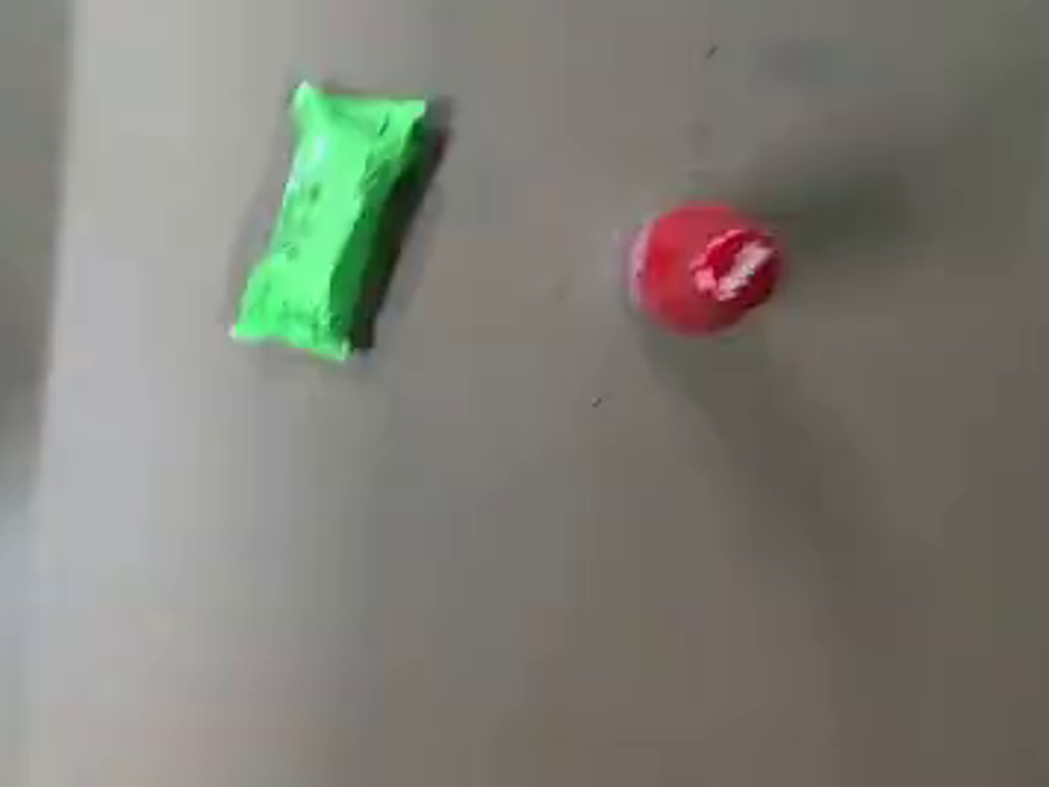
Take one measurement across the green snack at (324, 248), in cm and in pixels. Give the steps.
Actual size ≈ 11.8 cm
Edges: (299, 346), (364, 98)
Apparent size = √((364 - 299)² + (346 - 98)²) = 256 px
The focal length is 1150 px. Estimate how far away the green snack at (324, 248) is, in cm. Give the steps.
Depth = focal length × actual size / apparent size = 1150 × 11.8 / 256 = 53.0 cm
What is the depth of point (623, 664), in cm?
59.4
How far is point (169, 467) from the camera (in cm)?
57.9
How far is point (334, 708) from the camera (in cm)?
60.3
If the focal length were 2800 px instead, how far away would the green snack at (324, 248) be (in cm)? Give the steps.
Depth = focal length × actual size / apparent size = 2800 × 11.8 / 256 = 129.1 cm
